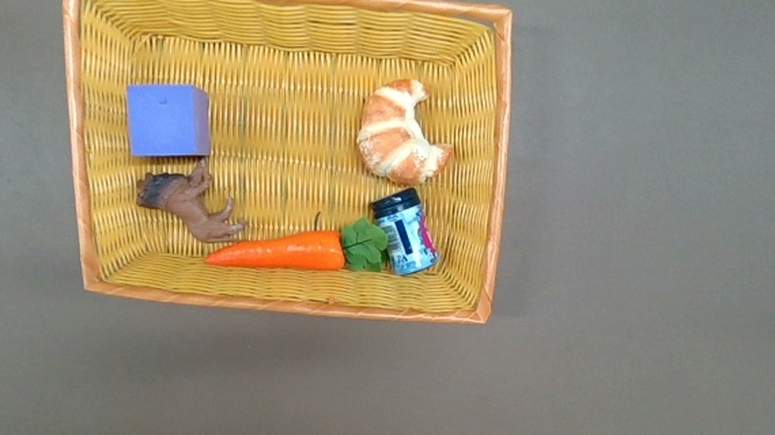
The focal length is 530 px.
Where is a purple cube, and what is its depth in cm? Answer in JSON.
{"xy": [167, 114], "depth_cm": 47.4}
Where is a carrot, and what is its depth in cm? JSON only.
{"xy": [309, 250], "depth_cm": 52.9}
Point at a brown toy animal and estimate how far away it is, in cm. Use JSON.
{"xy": [170, 192], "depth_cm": 51.7}
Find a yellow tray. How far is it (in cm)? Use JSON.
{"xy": [288, 63], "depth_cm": 52.2}
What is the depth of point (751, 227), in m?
0.547
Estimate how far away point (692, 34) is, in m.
0.515
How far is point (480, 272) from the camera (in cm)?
50.8
